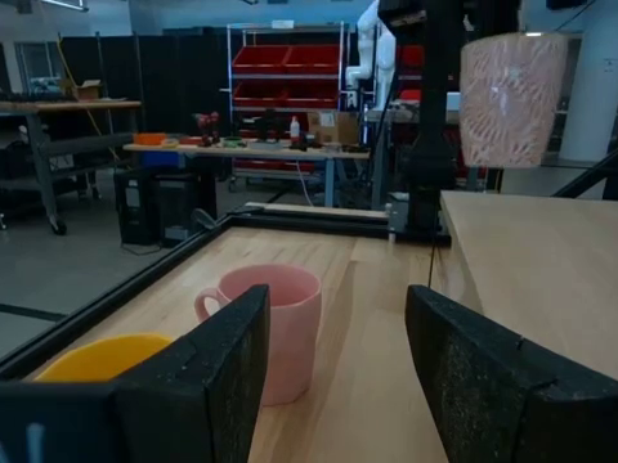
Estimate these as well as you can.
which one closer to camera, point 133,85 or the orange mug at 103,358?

The orange mug at 103,358

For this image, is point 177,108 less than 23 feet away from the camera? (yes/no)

Yes

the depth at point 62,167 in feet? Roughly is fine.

12 feet

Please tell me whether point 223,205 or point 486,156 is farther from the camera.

Point 223,205

